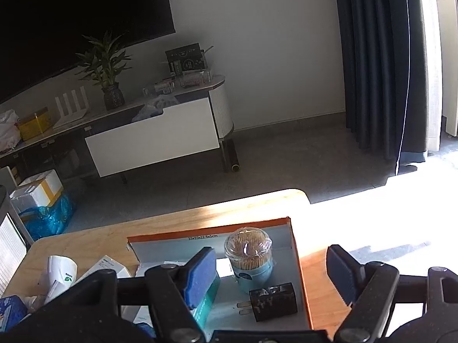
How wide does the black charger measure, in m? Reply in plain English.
My estimate is 0.044 m.
